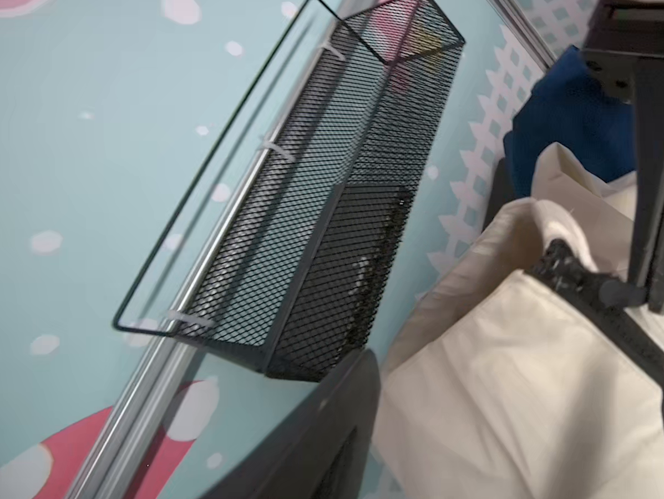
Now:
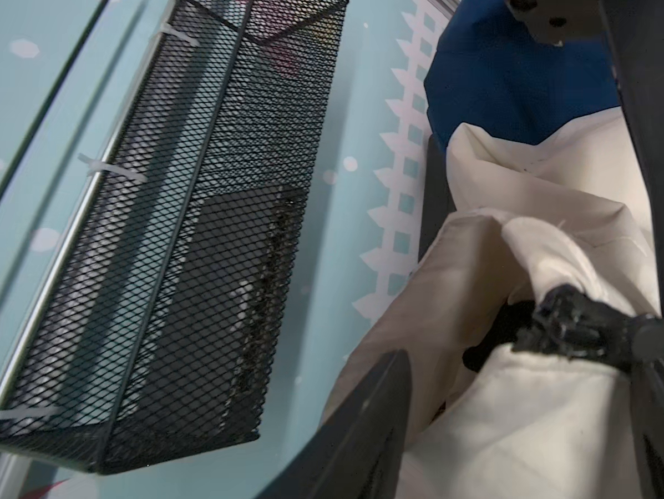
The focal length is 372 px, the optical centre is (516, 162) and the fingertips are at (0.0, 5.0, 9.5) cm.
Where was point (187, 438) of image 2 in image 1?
[311, 369]
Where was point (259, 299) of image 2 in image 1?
[370, 274]
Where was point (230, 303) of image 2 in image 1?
[352, 272]
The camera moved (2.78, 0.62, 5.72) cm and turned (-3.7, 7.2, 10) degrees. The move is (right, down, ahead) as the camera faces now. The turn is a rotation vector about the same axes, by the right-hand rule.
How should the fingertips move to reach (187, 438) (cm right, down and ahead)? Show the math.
Same point in image 1: (311, 369)
Lens distortion: small
Without the rotation = (311, 369) rotated by (3.7, -7.2, -10) degrees = (295, 390)
Shift in x = 295 - 187 = 108 px
Pixels from centre = 295 - 516 = -221 px
Depth = (focal length * move right - pixels from centre * move ahead) / shift = (372 * 2.78 - (-221) * 5.72) / 108 = (1034.16 - (-1264.12)) / 108 = 2298.28 / 108 = 21.3 cm
Right of the camera: about -18.9 cm
Down from the camera: about 14.8 cm
Offset = (right, down, depth) - fingertips = (-18.9, 14.8, 21.3) - (0.0, 5.0, 9.5) = (-18.9, 9.8, 11.8) cm
Would the fingertips close on that exact spot? no
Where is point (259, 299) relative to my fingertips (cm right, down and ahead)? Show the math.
Same point in image 1: (370, 274)
Lens distortion: small
Without the rotation = (370, 274) rotated by (3.7, -7.2, -10) degrees = (338, 282)
Shift in x = 338 - 259 = 79 px
Pixels from centre = 338 - 516 = -178 px
Depth = (focal length * move right - pixels from centre * move ahead) / shift = (372 * 2.78 - (-178) * 5.72) / 79 = (1034.16 - (-1018.16)) / 79 = 2052.32 / 79 = 26.0 cm
Right of the camera: about -18.1 cm
Down from the camera: about 9.0 cm
Offset = (right, down, depth) - fingertips = (-18.1, 9.0, 26.0) - (0.0, 5.0, 9.5) = (-18.1, 4.0, 16.5) cm
Would the fingertips close on that exact spot? no
